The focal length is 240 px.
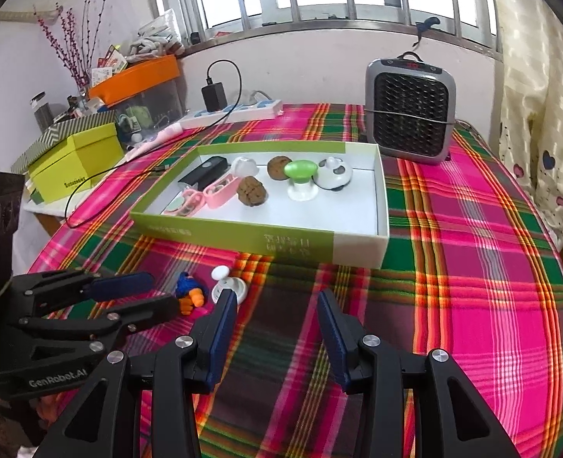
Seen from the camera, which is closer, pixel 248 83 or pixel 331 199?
pixel 331 199

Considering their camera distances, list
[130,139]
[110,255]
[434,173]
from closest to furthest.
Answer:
1. [110,255]
2. [434,173]
3. [130,139]

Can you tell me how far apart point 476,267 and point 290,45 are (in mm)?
608

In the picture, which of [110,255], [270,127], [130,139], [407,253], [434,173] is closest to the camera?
[407,253]

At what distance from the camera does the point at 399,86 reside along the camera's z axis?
0.215m

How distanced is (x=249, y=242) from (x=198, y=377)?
0.127 meters

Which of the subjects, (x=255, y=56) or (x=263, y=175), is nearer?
(x=263, y=175)

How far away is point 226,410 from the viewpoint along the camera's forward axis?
0.356 ft

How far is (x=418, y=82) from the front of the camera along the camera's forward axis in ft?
0.656

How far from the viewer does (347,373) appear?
68mm

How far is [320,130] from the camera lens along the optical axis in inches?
14.92

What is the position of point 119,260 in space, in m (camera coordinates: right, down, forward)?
(-0.177, 0.034, 0.215)

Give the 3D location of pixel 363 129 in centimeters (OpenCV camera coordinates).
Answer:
(14.1, -17.0, 36.7)

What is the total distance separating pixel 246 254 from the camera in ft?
0.640

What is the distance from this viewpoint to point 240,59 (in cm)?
52.7

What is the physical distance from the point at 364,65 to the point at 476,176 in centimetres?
40.0

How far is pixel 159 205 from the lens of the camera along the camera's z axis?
254 mm

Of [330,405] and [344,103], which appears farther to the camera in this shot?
[344,103]

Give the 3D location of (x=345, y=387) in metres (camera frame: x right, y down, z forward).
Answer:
(0.022, 0.053, 0.065)

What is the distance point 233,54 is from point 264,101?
21.0 centimetres

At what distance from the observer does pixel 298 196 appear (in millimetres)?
239

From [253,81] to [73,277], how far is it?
2.071ft

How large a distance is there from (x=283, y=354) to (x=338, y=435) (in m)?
0.064
